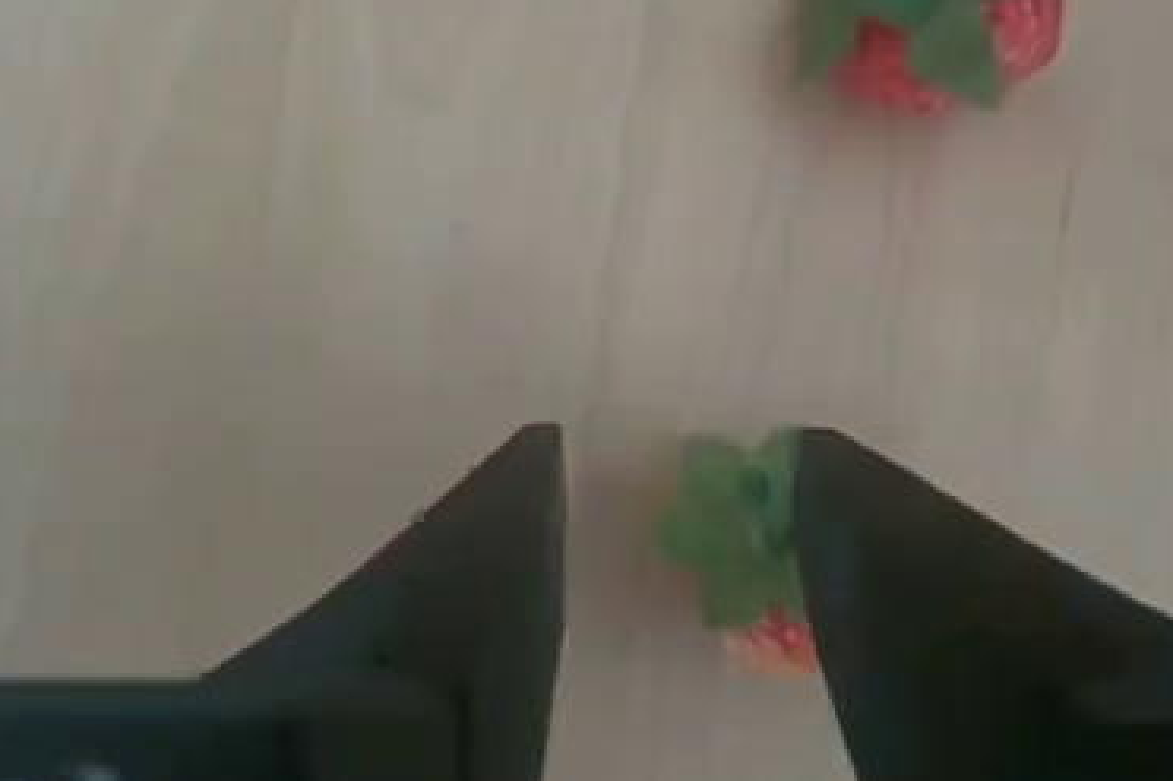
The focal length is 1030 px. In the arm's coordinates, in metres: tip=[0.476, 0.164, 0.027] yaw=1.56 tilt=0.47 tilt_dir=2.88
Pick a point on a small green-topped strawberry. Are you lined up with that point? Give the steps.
Small green-topped strawberry: at (750, 567)
Spot straight below the gripper: (634, 490)
Gap right in the picture ≈ 0.015 m
Gap up in the picture ≈ -0.010 m
Picture right, in the arm's axes = (cos(yaw), sin(yaw)) = (cos(1.56), sin(1.56)) = (0.011, 1.000)
Picture up, in the arm's axes = (-sin(yaw), cos(yaw)) = (-1.000, 0.011)
Move = gap right · picture right + gap up · picture up = 0.015 · (0.011, 1.000) + (-0.010) · (-1.000, 0.011) = (0.010, 0.015) m
Goal = tip + move = (0.476, 0.164) + (0.010, 0.015) = (0.486, 0.179) m
Length of the move = √(0.010² + 0.015²) = 0.018 m
Lined up (within 0.02 m)? 0.018 < 0.02, so yes
